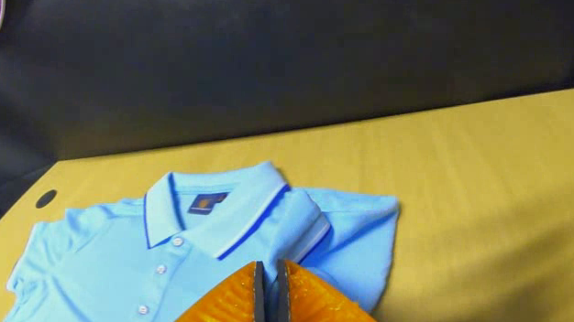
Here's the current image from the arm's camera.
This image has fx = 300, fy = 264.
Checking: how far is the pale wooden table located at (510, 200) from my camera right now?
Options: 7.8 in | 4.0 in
7.8 in
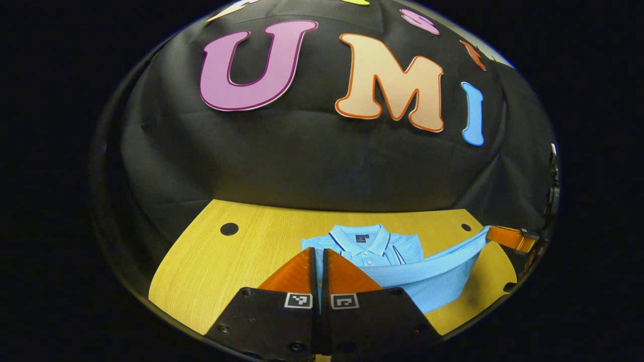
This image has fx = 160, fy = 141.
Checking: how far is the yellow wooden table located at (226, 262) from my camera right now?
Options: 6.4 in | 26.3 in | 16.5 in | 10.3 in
10.3 in
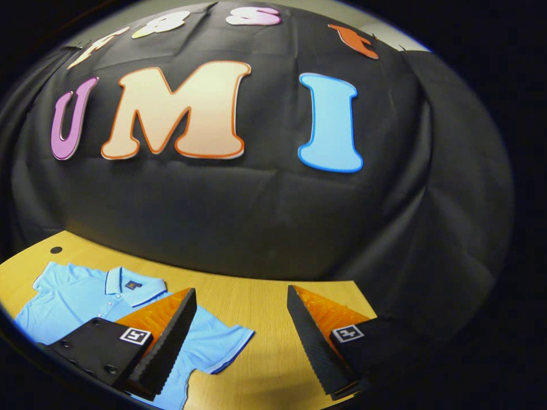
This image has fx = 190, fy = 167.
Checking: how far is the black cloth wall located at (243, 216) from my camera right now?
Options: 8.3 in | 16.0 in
16.0 in
